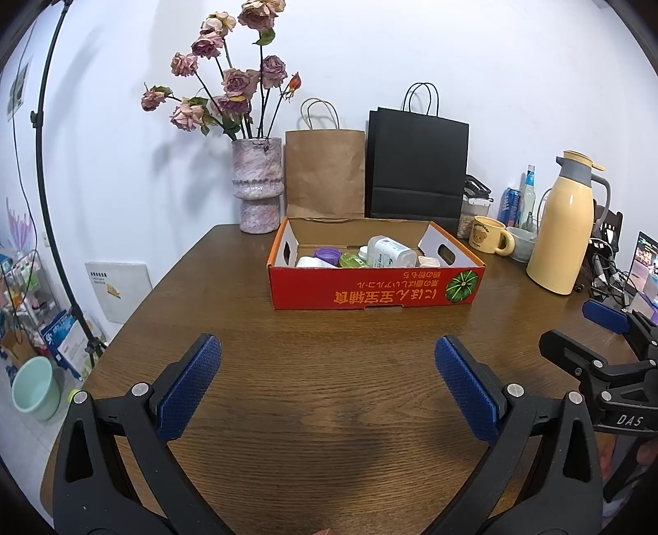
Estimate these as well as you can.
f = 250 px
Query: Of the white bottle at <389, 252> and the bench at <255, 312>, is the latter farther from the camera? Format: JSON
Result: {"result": false}
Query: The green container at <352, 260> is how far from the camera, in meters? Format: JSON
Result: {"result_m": 0.435}
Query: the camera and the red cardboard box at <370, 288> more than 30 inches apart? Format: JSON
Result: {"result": false}
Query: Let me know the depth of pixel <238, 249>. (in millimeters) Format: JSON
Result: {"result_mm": 543}
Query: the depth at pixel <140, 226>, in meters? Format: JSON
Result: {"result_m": 0.708}
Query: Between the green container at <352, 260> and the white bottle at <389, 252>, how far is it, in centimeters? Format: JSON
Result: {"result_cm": 6.8}
